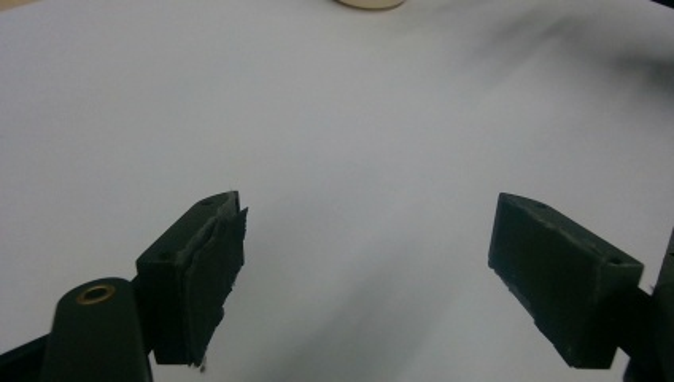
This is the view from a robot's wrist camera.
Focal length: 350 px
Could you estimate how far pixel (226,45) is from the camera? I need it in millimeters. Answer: 295 mm
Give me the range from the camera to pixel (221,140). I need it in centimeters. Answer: 23.3 cm
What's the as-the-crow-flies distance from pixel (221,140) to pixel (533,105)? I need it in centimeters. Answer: 24.9 cm
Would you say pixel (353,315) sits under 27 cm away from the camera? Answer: yes
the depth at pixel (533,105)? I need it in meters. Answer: 0.285 m
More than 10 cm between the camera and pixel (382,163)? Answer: yes
